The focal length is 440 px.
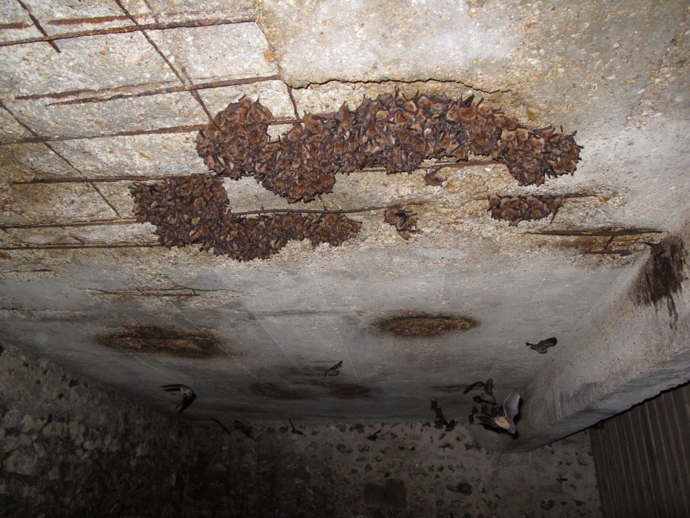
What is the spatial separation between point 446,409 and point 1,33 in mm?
6473

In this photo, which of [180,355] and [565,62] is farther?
[180,355]

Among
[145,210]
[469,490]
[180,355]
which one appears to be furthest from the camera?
[469,490]

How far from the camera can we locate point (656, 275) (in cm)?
248

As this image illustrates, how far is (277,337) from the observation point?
13.1 feet

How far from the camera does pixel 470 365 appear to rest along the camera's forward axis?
15.1 feet

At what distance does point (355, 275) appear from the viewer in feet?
9.89

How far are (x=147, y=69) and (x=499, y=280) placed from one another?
2419 millimetres

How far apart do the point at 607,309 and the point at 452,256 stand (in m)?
1.33

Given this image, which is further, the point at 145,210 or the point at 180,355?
the point at 180,355

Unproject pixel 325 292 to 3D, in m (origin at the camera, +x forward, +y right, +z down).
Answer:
(3.23, -0.14, 0.24)

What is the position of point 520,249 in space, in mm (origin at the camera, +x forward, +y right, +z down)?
(2693, 1080, -56)

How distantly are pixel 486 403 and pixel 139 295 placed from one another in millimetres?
4457

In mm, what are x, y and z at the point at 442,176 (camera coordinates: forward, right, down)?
(2211, 493, -415)

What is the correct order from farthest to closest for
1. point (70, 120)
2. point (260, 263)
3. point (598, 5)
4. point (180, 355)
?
point (180, 355) → point (260, 263) → point (70, 120) → point (598, 5)

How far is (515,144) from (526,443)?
5.20m

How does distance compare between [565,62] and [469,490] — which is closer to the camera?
[565,62]

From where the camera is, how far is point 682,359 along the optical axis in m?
2.37

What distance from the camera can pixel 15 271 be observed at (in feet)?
10.3

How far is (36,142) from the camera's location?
2018 millimetres

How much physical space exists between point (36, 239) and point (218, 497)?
6.24 m

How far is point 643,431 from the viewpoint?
15.7 ft

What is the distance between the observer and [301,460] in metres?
7.41
